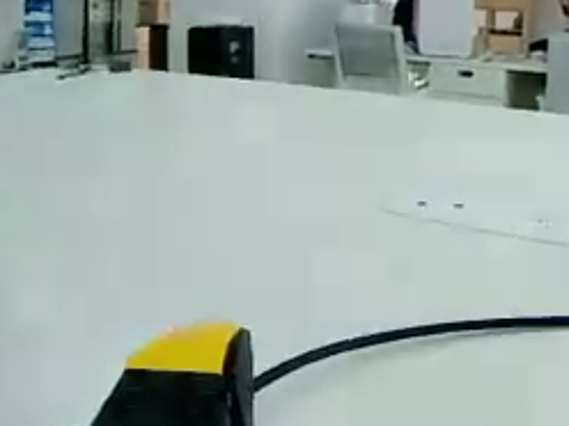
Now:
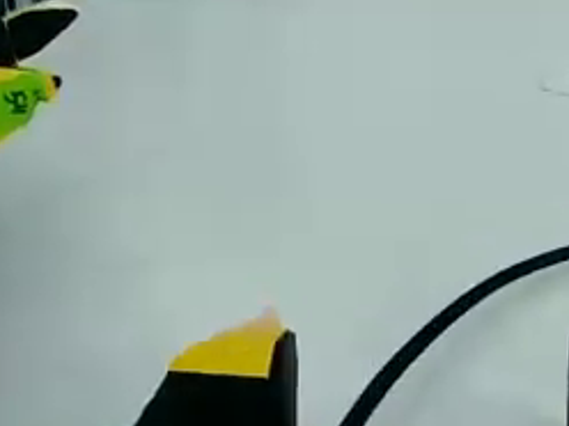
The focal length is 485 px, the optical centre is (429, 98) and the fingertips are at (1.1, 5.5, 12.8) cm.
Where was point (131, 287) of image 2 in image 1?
[41, 343]
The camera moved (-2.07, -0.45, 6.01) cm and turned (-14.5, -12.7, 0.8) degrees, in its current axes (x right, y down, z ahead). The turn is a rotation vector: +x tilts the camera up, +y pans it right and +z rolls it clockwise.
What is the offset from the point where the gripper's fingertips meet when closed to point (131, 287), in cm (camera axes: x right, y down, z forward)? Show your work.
Match in image 1: (41, 343)
Lens distortion: too large to triangulate
Estimated depth ≈ 17.4 cm
Right of the camera ≈ -13.2 cm
Down from the camera ≈ 8.4 cm
Offset = (right, down, depth) - fingertips = (-13.2, 8.4, 17.4) - (1.1, 5.5, 12.8) = (-14.3, 2.9, 4.6) cm
If I closed now, would that point be between the fingertips? no
